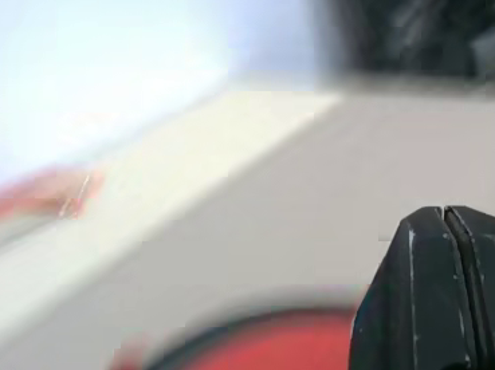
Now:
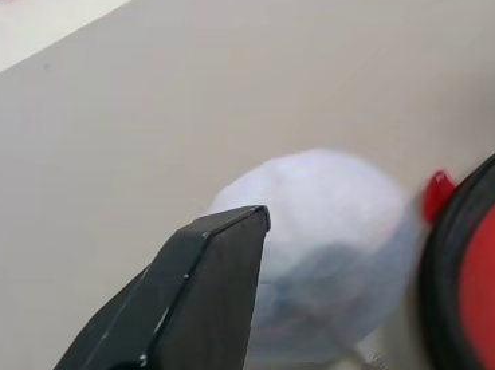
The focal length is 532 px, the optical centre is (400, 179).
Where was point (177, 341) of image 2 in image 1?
on the gripper
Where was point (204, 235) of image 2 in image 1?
on the gripper
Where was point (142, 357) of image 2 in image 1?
on the gripper
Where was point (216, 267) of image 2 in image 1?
on the gripper
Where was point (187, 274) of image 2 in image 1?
on the gripper
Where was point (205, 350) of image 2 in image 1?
on the gripper
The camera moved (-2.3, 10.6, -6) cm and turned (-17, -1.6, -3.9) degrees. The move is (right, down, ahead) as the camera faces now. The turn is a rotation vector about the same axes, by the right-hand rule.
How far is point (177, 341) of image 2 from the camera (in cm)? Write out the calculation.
In image 1: it moves with the camera, so can't triangulate
Depth by eye ≈ 6.3 cm
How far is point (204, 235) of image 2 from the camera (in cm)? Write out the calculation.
In image 1: it moves with the camera, so can't triangulate
Depth by eye ≈ 7.7 cm
